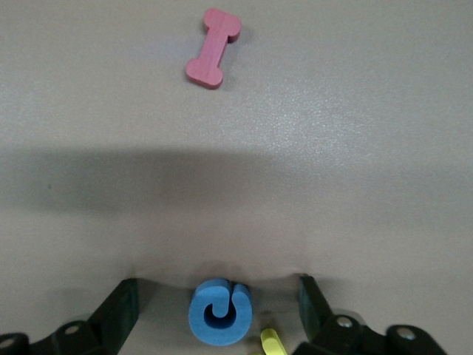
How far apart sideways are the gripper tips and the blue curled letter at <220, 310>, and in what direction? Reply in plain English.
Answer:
0.002 metres right or so.
